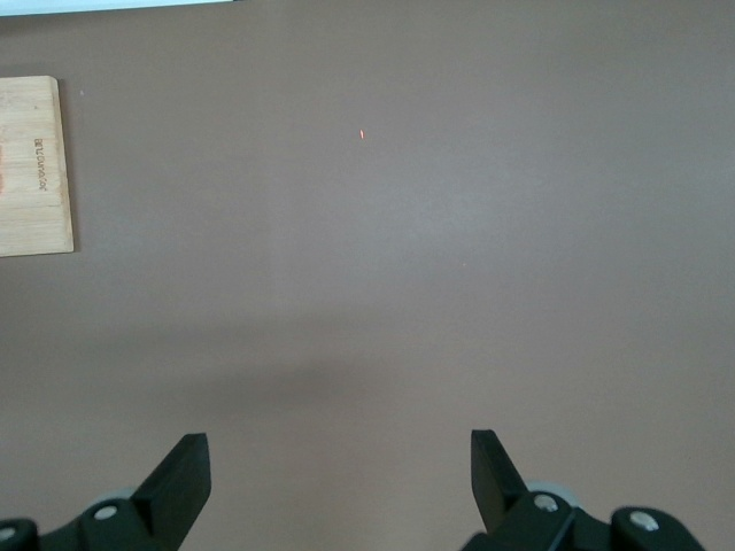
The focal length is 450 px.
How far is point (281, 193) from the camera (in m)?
0.616
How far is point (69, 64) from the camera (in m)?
0.603
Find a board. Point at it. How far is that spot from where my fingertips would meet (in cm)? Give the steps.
Where the fingertips would meet: at (341, 439), depth ≈ 16.4 cm
Board: at (35, 186), depth ≈ 59.7 cm
Forward = object depth − fingertip depth = 59.7 − 16.4 = 43.3 cm
Right of the fingertips ≈ -44.4 cm
Down from the fingertips ≈ -18.3 cm
Straight-line distance = √(forward² + right² + down²) = √(43.3² + (-44.4)² + (-18.3)²) = 64.7 cm
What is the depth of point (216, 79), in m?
0.606
